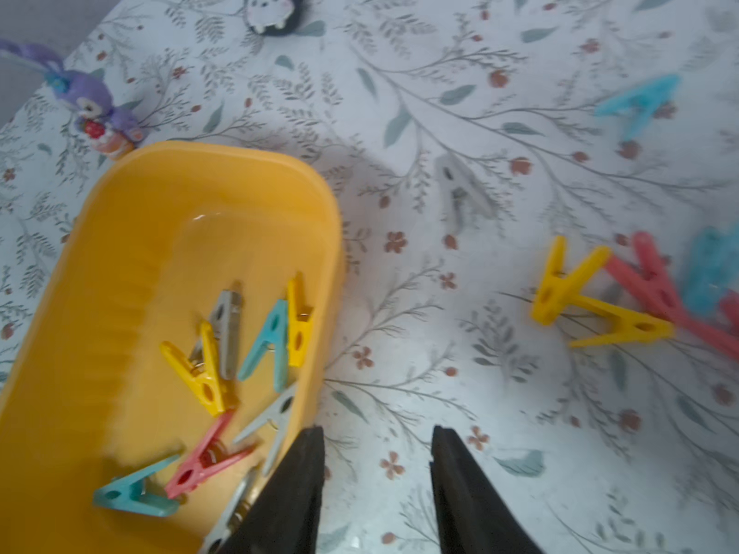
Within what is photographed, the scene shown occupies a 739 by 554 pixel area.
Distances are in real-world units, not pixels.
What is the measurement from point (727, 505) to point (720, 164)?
0.195m

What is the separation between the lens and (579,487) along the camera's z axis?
0.176 meters

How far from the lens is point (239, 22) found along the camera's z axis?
300 mm

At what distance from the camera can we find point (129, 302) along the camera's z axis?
0.722 ft

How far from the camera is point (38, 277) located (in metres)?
0.267

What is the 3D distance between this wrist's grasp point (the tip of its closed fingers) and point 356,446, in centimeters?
11.6

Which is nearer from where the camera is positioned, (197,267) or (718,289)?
(718,289)

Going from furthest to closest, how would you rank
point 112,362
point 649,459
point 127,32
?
point 127,32 → point 112,362 → point 649,459

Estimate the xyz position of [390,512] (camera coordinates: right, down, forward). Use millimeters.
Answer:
(13, 131, 188)

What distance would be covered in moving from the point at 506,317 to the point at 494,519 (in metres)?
0.156

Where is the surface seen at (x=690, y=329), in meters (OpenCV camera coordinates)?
(0.193, 0.029, 0.183)

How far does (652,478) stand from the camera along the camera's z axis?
0.172 meters

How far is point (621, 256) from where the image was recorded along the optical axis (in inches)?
7.88

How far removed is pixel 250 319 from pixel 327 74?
0.673 feet

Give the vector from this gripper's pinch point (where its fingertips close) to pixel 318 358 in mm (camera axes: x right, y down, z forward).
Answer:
(-29, -10, 67)

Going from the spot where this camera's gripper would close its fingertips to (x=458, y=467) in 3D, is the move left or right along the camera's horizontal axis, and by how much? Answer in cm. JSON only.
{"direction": "right", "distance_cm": 2.0}

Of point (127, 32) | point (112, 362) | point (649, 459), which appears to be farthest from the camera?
point (127, 32)

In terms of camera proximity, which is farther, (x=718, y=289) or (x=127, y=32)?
(x=127, y=32)

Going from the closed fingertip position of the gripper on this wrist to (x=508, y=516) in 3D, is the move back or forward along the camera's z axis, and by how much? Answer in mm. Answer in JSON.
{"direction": "back", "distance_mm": 33}

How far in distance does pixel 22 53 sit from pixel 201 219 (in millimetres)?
142

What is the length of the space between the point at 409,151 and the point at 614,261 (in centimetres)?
15.5

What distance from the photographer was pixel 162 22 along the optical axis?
0.316 meters

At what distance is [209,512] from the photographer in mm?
201

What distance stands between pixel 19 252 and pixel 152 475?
225mm

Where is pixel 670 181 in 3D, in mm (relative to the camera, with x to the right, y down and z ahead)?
(206, -61, 206)

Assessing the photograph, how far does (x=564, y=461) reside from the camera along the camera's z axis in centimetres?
18.0
